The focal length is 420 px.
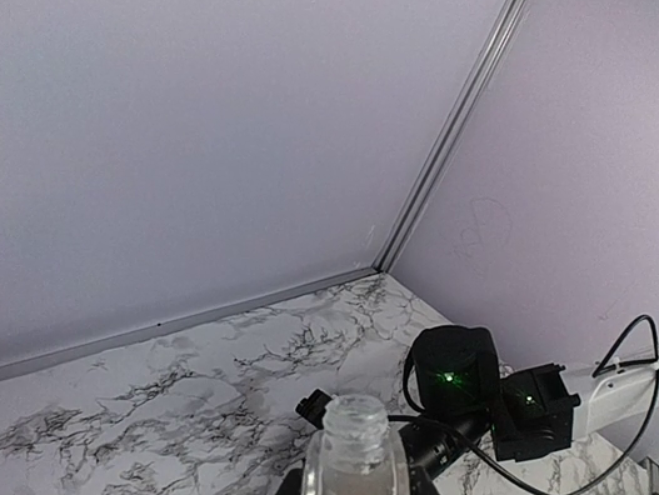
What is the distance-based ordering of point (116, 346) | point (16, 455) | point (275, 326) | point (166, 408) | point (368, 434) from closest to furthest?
1. point (368, 434)
2. point (16, 455)
3. point (166, 408)
4. point (116, 346)
5. point (275, 326)

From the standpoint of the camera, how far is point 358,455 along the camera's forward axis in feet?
0.257

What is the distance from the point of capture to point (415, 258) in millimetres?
911

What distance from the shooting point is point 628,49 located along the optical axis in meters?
0.580

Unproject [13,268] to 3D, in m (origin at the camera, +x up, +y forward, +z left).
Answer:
(-0.016, 0.329, 0.305)

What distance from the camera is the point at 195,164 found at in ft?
1.451

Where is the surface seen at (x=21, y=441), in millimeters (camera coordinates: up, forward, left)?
(-169, 283, 281)

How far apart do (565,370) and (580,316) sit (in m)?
0.438

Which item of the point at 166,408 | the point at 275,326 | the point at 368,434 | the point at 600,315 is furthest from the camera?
the point at 600,315

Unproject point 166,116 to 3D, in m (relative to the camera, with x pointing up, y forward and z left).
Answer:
(0.128, 0.381, 0.160)

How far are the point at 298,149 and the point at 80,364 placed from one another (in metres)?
0.376

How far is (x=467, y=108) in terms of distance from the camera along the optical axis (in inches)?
30.87

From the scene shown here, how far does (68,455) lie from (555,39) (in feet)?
3.143

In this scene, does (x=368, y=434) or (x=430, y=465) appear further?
(x=430, y=465)

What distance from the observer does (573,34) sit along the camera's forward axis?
639 mm

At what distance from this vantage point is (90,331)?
17.44 inches

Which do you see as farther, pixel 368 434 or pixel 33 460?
pixel 33 460

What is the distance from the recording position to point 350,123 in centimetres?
59.6

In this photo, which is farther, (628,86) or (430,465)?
(628,86)

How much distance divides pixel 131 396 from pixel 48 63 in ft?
1.064

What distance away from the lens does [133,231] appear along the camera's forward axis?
0.425 metres

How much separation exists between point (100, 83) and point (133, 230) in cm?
16.8

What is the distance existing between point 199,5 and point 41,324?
0.362 metres
